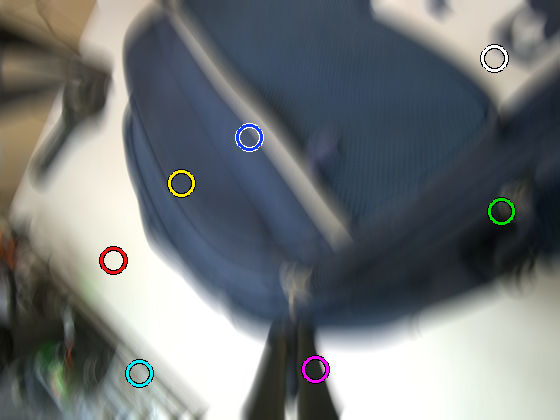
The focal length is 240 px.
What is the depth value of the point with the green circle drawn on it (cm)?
11.7 centimeters.
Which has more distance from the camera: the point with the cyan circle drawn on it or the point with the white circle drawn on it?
The point with the cyan circle drawn on it.
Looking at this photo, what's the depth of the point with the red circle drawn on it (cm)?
33.8 centimeters.
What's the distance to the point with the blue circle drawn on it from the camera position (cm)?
12.8 centimeters.
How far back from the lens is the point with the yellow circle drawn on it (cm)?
13.3 centimeters.
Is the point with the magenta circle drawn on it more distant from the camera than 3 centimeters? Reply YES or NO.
YES.
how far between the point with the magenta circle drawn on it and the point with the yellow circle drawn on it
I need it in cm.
10.9 centimeters.
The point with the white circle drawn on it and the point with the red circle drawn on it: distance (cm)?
42.8 centimeters.
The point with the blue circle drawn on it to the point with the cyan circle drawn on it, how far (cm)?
32.7 centimeters.
